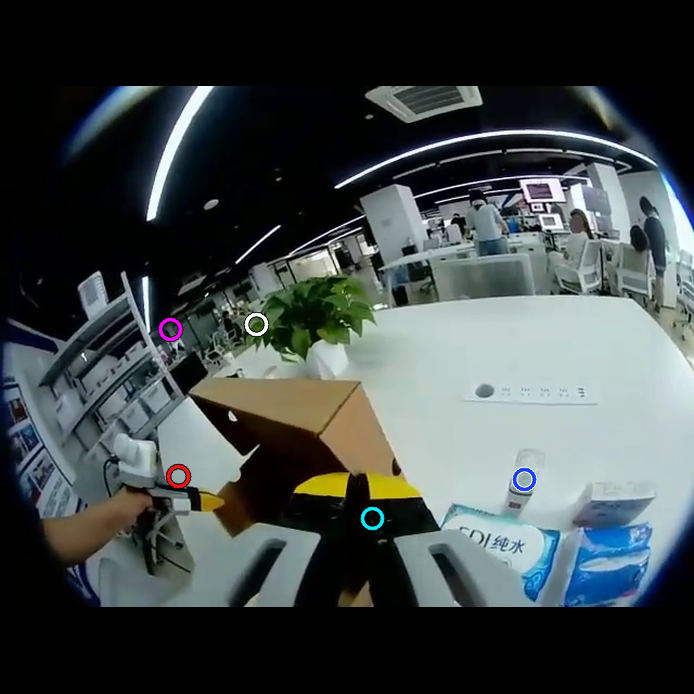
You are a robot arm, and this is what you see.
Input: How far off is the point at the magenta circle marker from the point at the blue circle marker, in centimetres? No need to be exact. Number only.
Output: 704
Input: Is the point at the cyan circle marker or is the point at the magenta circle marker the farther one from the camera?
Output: point at the magenta circle marker
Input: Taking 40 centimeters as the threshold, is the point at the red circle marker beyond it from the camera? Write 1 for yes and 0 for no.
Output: 1
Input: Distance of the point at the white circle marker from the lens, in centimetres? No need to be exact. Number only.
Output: 61
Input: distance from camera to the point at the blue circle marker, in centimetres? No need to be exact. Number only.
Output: 15
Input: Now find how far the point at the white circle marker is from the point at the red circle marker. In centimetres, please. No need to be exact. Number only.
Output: 56
